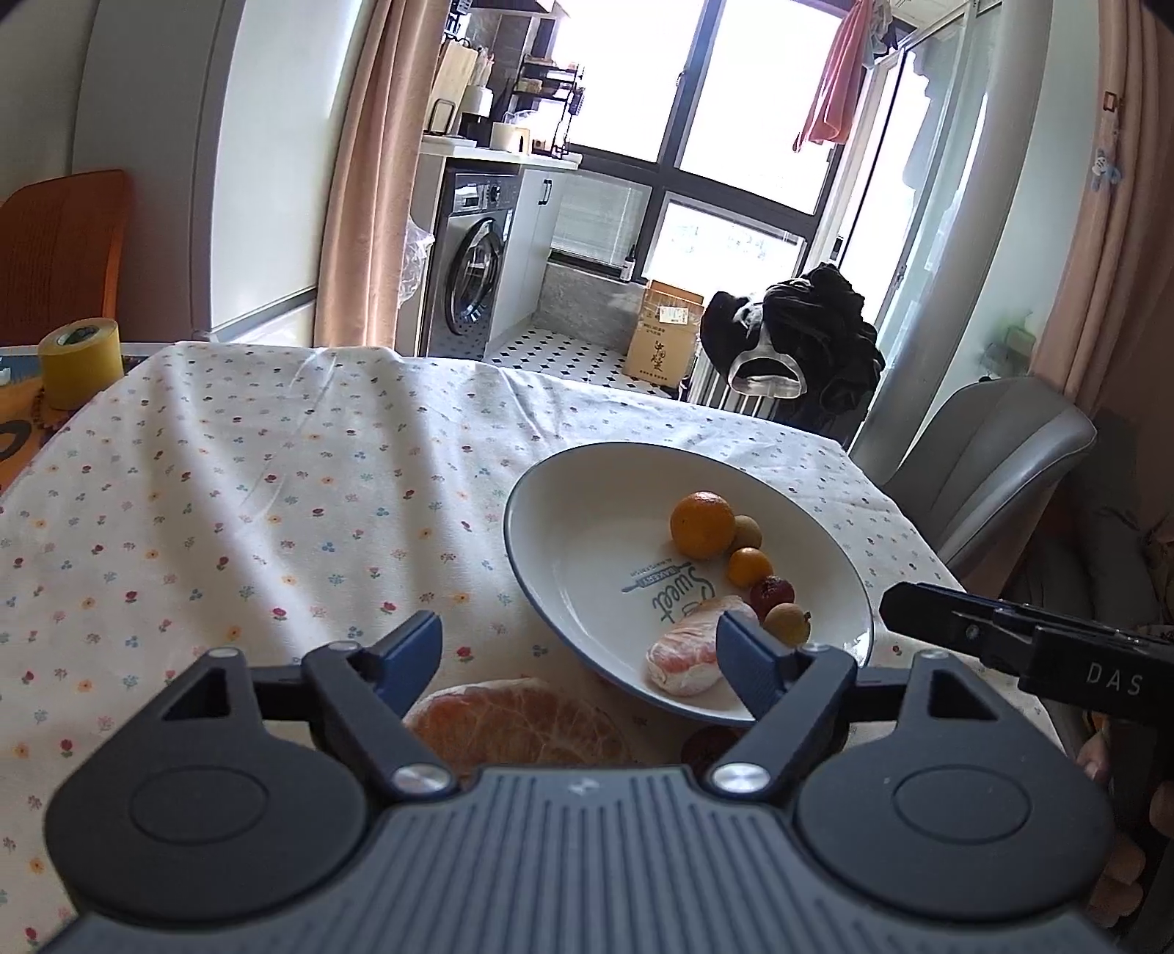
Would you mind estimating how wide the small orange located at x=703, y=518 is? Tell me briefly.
About 3.8 centimetres across.

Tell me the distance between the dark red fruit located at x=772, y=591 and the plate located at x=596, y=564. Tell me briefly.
9.8 centimetres or so.

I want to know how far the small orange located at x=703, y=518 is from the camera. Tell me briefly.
30.8 centimetres.

